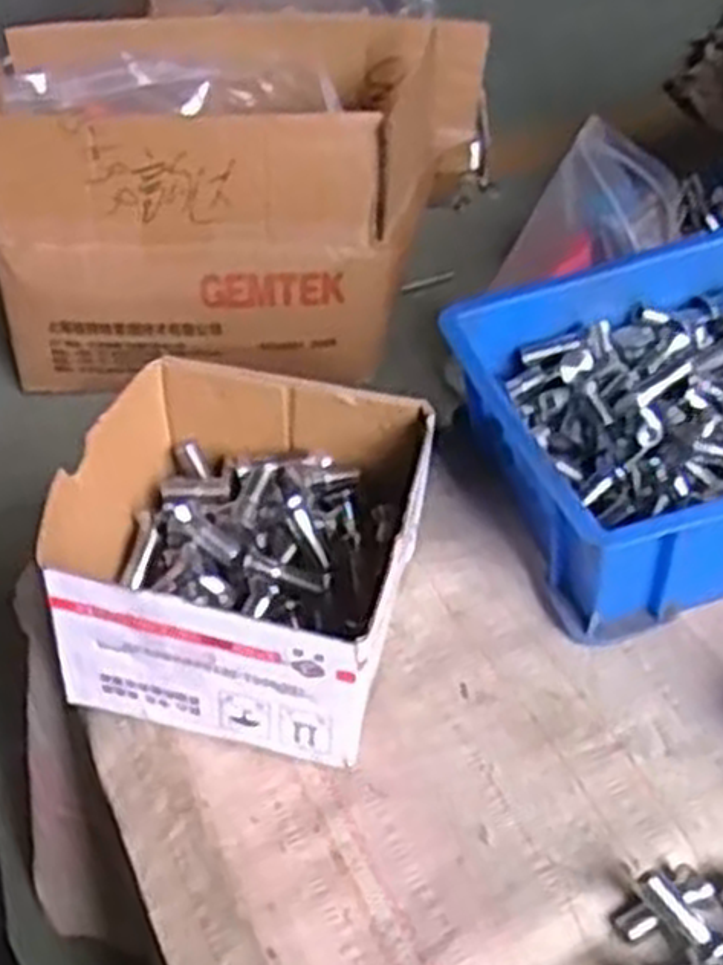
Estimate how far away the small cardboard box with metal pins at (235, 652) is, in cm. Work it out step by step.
Edge pixels: (266, 373), (181, 732)
True size ≈ 16.2 cm
Apparent size = √((266 - 181)² + (732 - 373)²) = 369 px
Focal length ≈ 1210 px
Depth = focal length · true size / apparent size = 1210 · 16.2 / 369 = 53.1 cm
